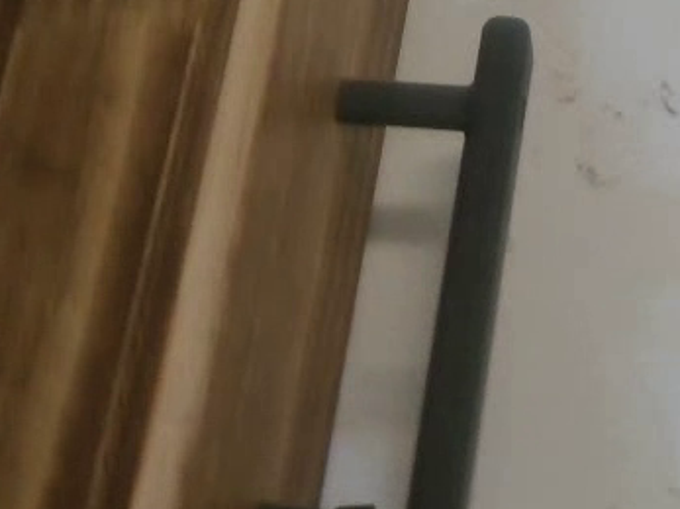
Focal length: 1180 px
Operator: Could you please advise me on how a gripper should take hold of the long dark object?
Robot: Close the gripper across the long straight bar, keeping clear of the short post near its top.
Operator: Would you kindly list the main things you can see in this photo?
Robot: I can see a brown wooden surface with visible grain, a black bar handle and a pale surface with a few dark marks.
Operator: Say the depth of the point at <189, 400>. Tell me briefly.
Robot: Looks like 27.3 centimeters.
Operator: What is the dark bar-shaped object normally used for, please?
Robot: Pulling a door or drawer open
